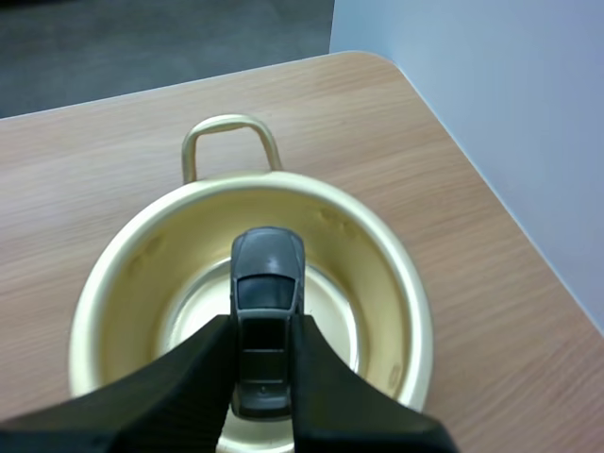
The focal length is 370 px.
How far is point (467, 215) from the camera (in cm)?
29.3
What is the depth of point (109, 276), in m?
0.172
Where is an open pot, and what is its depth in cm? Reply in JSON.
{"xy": [396, 302], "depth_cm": 18.0}
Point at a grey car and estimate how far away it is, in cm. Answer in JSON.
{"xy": [267, 274], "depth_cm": 11.8}
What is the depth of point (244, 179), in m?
0.203
